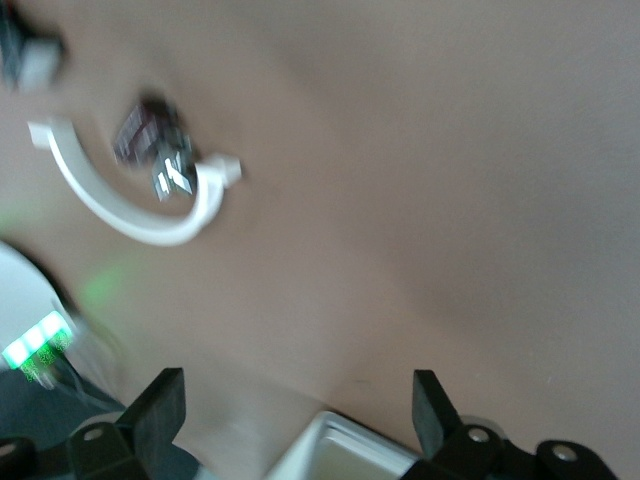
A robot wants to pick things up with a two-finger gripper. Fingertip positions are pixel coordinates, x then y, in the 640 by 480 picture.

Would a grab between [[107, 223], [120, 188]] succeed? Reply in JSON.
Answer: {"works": true}

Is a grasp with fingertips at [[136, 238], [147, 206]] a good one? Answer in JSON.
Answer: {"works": true}

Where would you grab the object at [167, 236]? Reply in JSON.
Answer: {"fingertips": [[158, 212], [169, 244]]}

